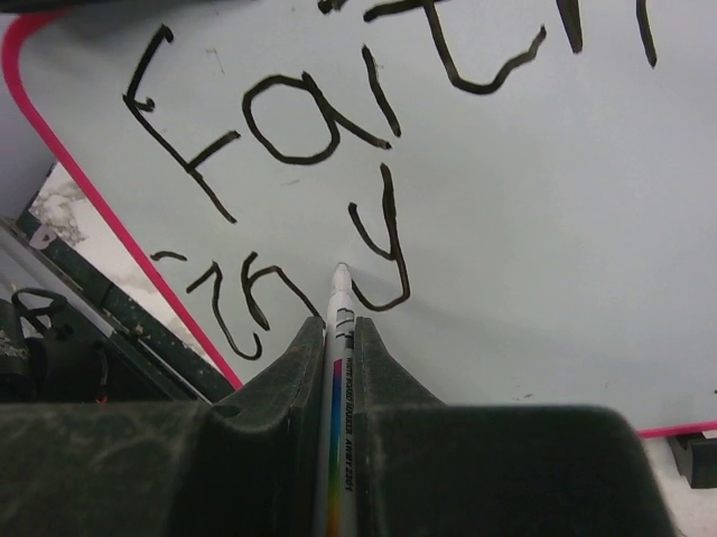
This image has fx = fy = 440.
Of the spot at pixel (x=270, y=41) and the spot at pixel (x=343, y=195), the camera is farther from the spot at pixel (x=343, y=195).
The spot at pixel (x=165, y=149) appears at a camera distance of 7 in.
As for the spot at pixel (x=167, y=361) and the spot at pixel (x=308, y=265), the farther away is the spot at pixel (x=167, y=361).
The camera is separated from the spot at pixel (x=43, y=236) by 20 in.
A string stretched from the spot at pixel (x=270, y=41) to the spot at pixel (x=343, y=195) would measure 2 in.
